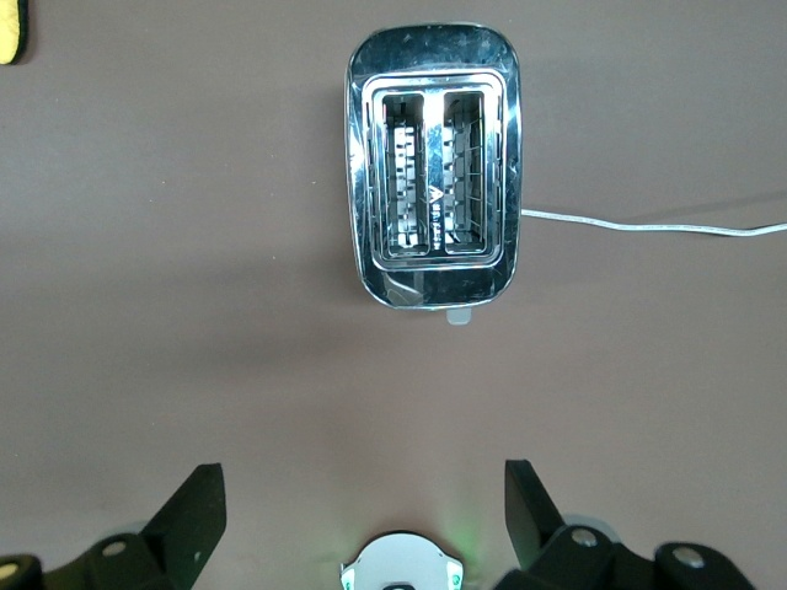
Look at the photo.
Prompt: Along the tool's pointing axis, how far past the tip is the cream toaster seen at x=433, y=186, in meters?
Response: 0.274

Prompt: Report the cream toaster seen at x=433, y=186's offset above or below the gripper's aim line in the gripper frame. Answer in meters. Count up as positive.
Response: 0.127

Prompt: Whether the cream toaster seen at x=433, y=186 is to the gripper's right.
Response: yes

